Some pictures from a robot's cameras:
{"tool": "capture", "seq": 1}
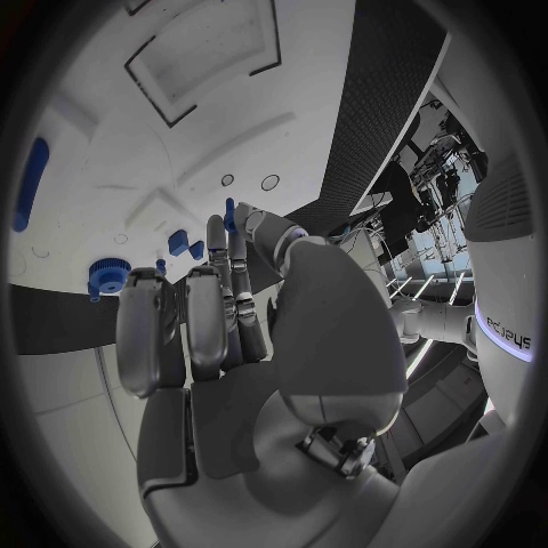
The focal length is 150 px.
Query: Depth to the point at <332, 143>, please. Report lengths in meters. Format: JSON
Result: {"result_m": 0.149}
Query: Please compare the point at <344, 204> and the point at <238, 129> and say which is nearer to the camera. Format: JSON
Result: {"result": "point at <238, 129>"}
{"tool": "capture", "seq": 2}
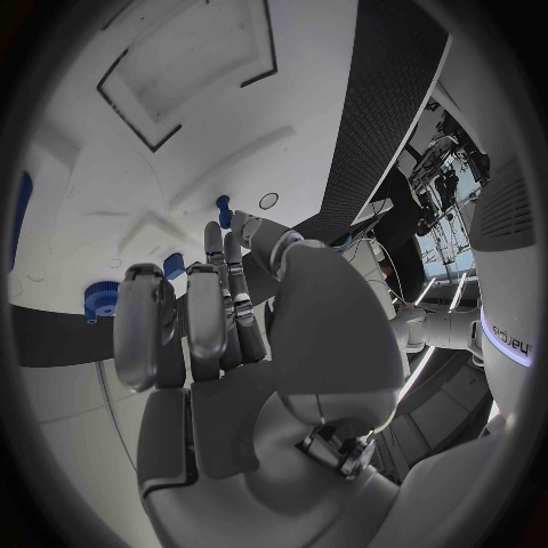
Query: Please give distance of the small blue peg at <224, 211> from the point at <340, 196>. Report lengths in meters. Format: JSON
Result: {"result_m": 0.212}
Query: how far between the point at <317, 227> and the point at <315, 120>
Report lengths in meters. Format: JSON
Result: {"result_m": 0.241}
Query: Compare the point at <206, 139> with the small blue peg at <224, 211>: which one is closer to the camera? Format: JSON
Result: {"result": "point at <206, 139>"}
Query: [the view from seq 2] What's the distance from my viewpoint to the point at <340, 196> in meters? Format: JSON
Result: {"result_m": 0.240}
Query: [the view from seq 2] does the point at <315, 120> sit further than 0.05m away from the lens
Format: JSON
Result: {"result": true}
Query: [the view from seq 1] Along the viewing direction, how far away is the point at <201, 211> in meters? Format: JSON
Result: {"result_m": 0.152}
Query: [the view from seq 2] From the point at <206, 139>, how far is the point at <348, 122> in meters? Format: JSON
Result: {"result_m": 0.129}
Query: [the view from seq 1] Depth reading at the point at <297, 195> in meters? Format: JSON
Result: {"result_m": 0.210}
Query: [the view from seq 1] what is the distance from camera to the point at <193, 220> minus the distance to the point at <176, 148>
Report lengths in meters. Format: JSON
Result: {"result_m": 0.071}
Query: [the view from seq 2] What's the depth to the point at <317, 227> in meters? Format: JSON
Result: {"result_m": 0.323}
